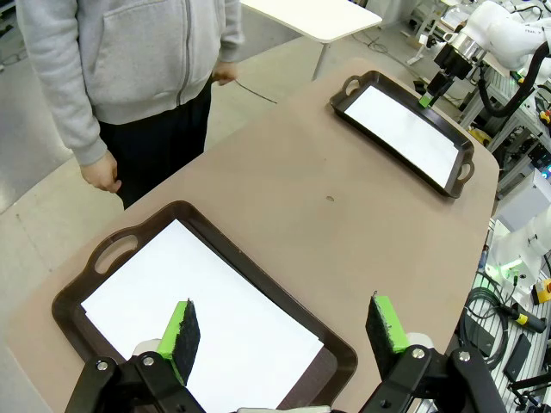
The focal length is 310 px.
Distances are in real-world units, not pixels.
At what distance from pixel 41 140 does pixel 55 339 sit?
1696 millimetres

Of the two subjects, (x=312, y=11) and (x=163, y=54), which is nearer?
(x=163, y=54)

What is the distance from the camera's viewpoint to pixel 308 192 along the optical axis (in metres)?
0.59

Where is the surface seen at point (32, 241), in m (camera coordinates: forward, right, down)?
(1.201, -1.195, 0.157)

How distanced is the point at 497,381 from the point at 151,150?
1.07m

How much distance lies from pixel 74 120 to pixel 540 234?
3.699 ft

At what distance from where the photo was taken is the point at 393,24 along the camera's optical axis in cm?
354.8

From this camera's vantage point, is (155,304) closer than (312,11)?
Yes

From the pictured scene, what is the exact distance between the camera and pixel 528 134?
74.63 inches

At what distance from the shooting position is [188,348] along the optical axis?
0.12m

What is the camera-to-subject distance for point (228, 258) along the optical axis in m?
0.48

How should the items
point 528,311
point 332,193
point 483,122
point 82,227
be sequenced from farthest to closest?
point 483,122
point 82,227
point 528,311
point 332,193

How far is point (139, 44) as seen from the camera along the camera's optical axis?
0.44m

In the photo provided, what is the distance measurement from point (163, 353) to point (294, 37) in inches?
118.52

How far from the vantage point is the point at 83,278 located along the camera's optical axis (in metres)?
0.39

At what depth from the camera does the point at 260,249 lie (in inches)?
19.98

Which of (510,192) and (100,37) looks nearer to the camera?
(100,37)

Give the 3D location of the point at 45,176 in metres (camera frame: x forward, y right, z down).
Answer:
(1.385, -1.266, -0.181)

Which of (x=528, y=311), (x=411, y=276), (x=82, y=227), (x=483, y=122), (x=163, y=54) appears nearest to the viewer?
(x=163, y=54)

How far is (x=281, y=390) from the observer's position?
1.289 ft

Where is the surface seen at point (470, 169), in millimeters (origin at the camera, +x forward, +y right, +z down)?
(693, 508, -103)

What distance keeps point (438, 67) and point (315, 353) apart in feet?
12.44

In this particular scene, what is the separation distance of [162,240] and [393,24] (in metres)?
4.46
